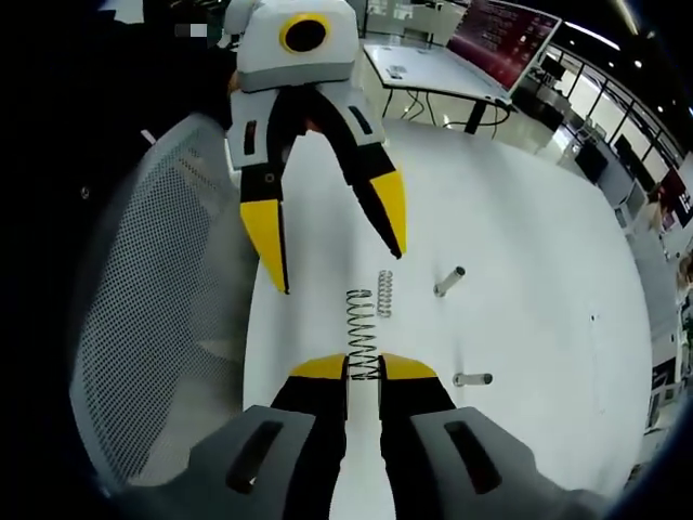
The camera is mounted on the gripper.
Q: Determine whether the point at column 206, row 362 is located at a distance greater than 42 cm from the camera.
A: no
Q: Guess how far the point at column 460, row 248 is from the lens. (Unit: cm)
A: roughly 30 cm
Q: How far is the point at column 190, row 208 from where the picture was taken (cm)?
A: roughly 20 cm
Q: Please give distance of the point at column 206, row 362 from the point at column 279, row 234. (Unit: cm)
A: roughly 20 cm
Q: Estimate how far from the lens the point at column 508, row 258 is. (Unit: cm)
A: roughly 30 cm
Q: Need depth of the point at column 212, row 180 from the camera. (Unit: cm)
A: roughly 22 cm
